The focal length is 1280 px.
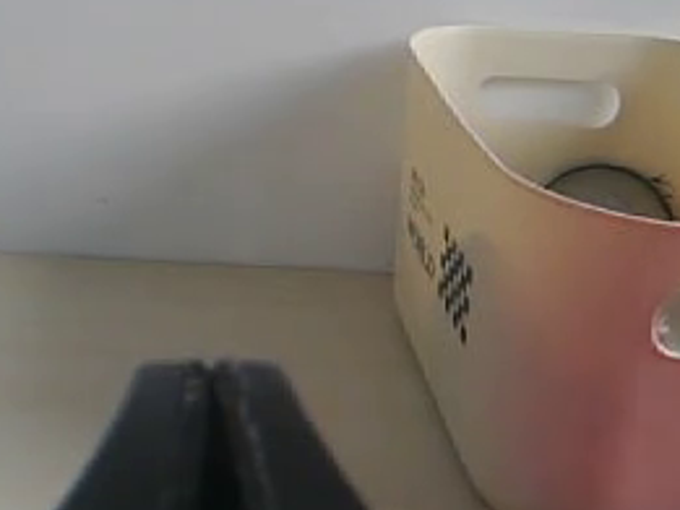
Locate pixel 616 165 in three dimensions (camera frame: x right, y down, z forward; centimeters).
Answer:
(14.4, -4.8, 69.0)

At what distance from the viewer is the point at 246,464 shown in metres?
0.097

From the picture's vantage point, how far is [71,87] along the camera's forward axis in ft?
2.098

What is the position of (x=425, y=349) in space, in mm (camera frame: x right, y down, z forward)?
(38, 42, 598)

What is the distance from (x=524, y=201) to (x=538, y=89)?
0.730ft

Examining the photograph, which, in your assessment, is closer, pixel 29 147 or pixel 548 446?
pixel 548 446

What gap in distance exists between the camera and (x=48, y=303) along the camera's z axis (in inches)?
25.24

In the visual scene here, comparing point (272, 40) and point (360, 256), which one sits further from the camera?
point (360, 256)

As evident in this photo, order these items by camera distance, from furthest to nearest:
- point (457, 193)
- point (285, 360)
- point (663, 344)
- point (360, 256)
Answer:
point (360, 256), point (285, 360), point (457, 193), point (663, 344)

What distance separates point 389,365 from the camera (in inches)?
24.51

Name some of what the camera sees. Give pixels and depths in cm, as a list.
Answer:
- bin (631,409): 47.6 cm

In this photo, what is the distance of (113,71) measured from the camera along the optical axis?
638 millimetres

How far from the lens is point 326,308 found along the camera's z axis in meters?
0.668

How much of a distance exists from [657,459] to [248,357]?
20.2 centimetres

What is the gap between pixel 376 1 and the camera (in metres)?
0.635

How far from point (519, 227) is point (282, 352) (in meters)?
0.184

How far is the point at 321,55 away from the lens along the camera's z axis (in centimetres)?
64.7

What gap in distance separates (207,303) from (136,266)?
0.052 m
